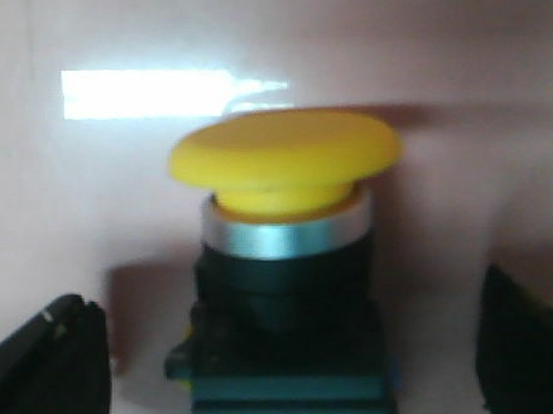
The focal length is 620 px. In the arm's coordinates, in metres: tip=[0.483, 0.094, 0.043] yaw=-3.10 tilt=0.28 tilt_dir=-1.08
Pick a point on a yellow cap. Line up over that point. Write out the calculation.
Yellow cap: pixel (275, 164)
Spot straight below the gripper: (292, 336)
Gap right in the image ≈ 0.001 m
Gap up in the image ≈ 0.035 m
Image right, in the arm's axes = (cos(yaw), sin(yaw)) = (cos(-3.10), sin(-3.10)) = (-0.999, -0.042)
Image up, in the arm's axes = (-sin(yaw), cos(yaw)) = (0.042, -0.999)
Move = gap right × image right + gap up × image up = 0.001 × (-0.999, -0.042) + 0.035 × (0.042, -0.999) = (0.000, -0.035) m
New position = tip + move = (0.483, 0.094) + (0.000, -0.035) = (0.483, 0.059) m
Length of the move = √(0.000² + (-0.035)²) = 0.035 m
Lined up before moving (within 0.02 m)? 0.035 ≥ 0.02, so no
